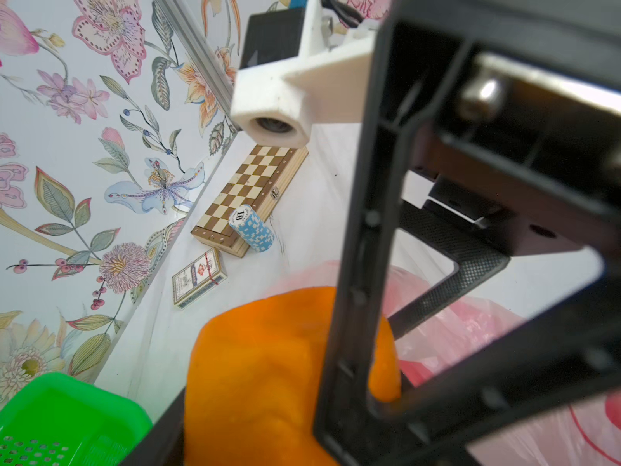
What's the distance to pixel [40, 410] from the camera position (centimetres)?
31.0 cm
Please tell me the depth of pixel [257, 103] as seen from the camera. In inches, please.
4.1 in
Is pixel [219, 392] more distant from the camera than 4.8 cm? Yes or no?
yes
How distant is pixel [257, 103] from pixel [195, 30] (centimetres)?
67.1 cm
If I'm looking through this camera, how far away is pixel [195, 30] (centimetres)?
58.8 cm
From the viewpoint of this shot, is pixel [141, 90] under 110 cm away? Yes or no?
yes
